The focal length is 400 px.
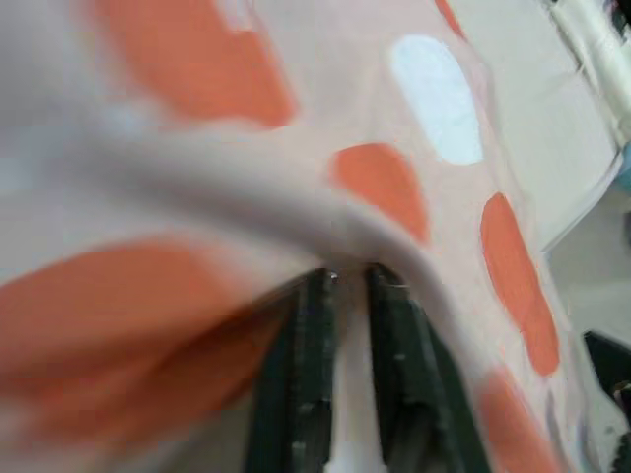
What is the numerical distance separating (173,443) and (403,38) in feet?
0.47

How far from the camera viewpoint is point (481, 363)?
11.1cm

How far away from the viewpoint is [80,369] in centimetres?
7.4

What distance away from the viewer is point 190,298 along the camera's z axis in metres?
0.08

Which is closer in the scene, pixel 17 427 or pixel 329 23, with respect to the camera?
pixel 17 427

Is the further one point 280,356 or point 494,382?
point 494,382

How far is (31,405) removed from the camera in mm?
71

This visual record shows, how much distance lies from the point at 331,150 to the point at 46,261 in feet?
0.23

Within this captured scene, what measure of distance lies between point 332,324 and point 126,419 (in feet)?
0.14

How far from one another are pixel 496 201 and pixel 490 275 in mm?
33

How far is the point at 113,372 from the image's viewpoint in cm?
7.7

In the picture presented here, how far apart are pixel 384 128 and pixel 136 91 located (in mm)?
72

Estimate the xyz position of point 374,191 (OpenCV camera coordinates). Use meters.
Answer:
(0.016, -0.013, 0.115)

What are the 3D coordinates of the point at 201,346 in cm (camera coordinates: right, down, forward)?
(-2.5, 2.3, 8.5)

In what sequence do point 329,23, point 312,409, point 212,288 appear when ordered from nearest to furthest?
point 312,409
point 212,288
point 329,23

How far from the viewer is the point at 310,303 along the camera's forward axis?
84 millimetres

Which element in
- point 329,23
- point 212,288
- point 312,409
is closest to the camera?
point 312,409

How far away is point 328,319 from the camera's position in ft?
0.27

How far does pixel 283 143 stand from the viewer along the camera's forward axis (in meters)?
0.10

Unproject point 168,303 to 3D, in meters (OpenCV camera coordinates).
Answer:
(-0.031, 0.014, 0.082)

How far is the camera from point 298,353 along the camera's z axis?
0.07 meters

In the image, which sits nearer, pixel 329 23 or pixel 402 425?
pixel 402 425

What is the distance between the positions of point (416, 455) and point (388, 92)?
107 mm
